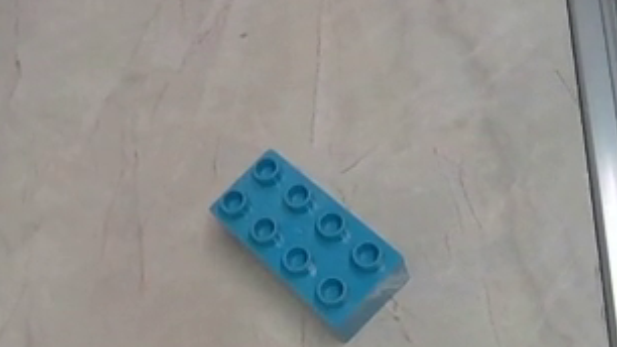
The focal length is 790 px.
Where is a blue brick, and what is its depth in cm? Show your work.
Location: (307, 243)
Opposite edges: (243, 173), (380, 307)
Span in the image = √((380 - 243)² + (307 - 173)²) = 192 px
Physical span ≈ 6.6 cm
Distance from the camera = focal length · physical span / span in the image = 790 · 6.6 / 192 = 27.2 cm
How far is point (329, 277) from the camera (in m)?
0.251
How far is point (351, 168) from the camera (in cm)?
29.0
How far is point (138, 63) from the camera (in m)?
0.346
